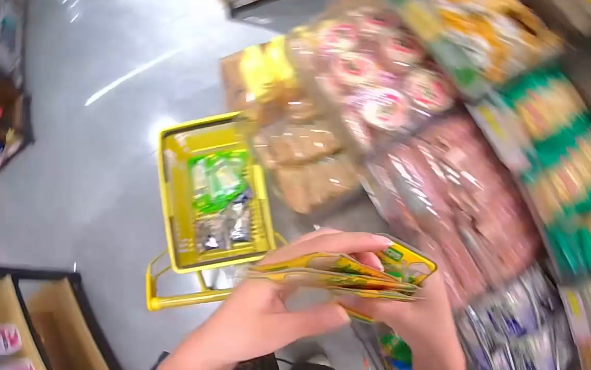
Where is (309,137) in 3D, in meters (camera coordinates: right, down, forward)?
(0.035, -0.118, 0.797)

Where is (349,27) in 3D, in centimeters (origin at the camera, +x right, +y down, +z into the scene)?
(10.5, -32.6, 59.9)

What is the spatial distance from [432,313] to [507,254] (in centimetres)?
33.2

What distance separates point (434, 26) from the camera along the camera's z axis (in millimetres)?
416

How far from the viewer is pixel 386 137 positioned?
52.7 centimetres

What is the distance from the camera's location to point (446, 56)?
41.3 cm

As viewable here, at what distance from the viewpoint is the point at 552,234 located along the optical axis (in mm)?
361

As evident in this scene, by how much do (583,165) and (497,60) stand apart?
21.3 centimetres

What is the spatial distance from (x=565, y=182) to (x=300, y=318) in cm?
46.3

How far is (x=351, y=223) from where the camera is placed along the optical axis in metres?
0.785

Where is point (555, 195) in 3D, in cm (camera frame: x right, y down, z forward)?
(42.1, -0.8, 40.2)

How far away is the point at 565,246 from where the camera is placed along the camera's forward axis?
13.52 inches

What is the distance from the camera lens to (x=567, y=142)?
37.1cm

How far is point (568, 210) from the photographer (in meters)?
0.377

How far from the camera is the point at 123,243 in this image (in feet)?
4.557
